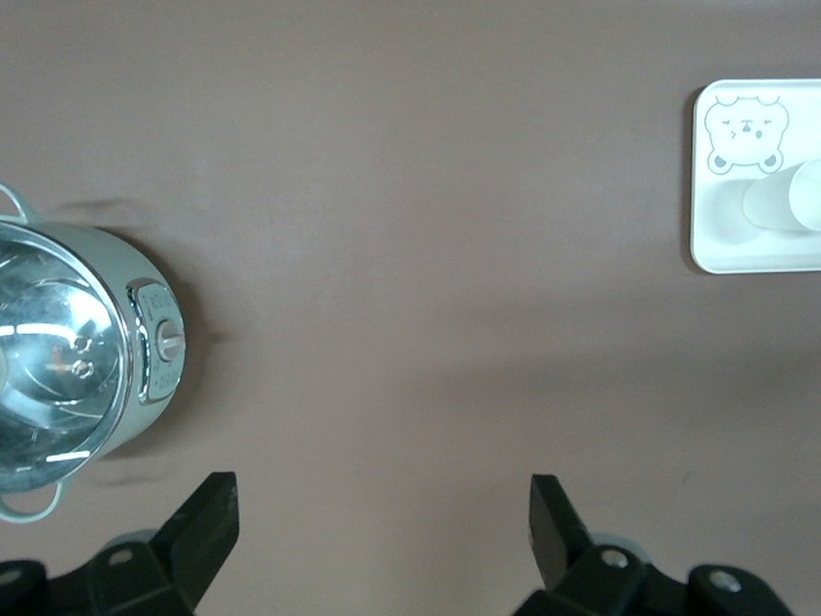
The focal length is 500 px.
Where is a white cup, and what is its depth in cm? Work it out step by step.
Location: (783, 199)
Edges: (781, 171), (781, 229)
Span in pixels = 229 − 171 = 58 px
Real span ≈ 6.2 cm
Depth = focal length × real span ÷ span in pixels = 500 × 6.2 ÷ 58 = 53.4 cm
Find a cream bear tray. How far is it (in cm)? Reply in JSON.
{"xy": [757, 128], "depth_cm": 58.3}
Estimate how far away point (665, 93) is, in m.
0.575
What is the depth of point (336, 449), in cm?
59.0
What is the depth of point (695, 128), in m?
0.577
